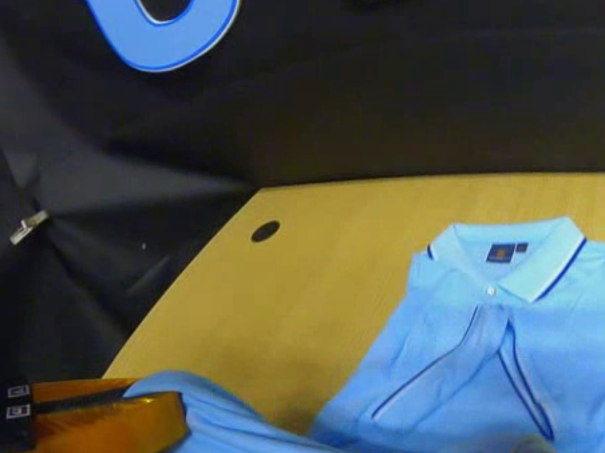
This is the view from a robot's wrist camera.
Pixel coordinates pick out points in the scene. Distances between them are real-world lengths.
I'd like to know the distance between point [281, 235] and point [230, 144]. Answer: 21.1 cm
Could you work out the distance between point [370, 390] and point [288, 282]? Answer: Close to 25.4 cm.
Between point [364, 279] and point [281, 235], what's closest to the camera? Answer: I'd say point [364, 279].
